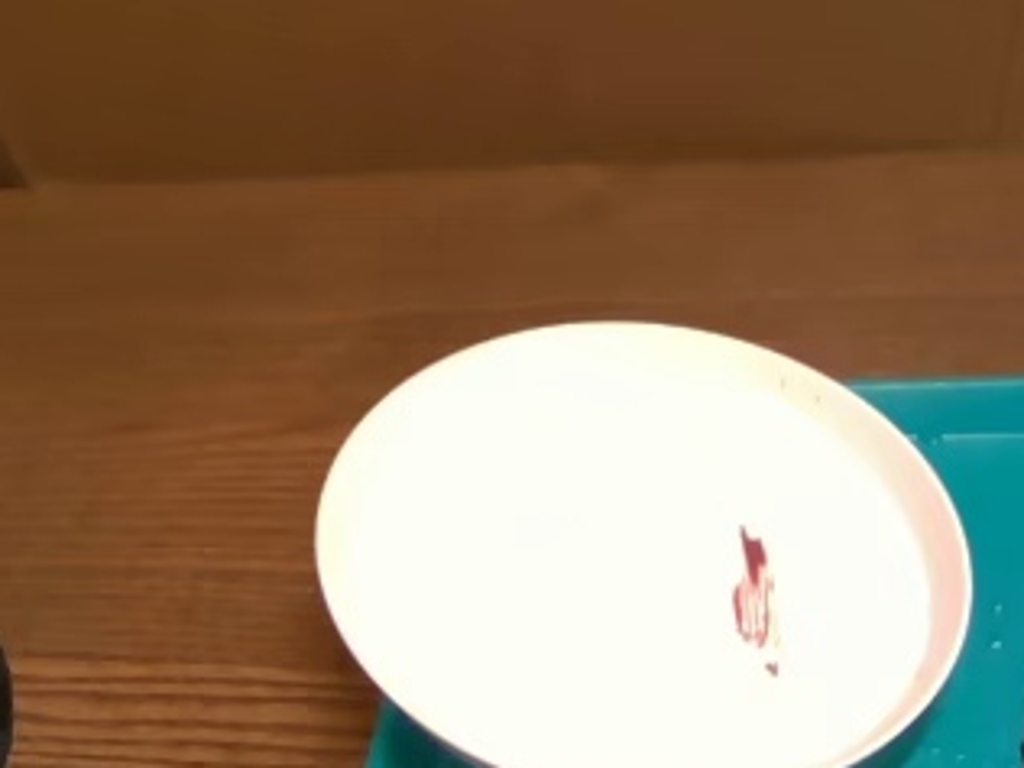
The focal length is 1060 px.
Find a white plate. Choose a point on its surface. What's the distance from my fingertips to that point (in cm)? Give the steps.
Where the fingertips would meet: at (510, 677), depth ≈ 9.5 cm
White plate: at (636, 552), depth ≈ 32.1 cm
Forward = object depth − fingertip depth = 32.1 − 9.5 = 22.6 cm
Right of the fingertips ≈ 3.6 cm
Down from the fingertips ≈ 4.2 cm
Distance = √(forward² + right² + down²) = √(22.6² + 3.6² + 4.2²) = 23.3 cm
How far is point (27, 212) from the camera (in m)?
0.632
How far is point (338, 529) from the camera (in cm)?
30.3
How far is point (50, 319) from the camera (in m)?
0.516
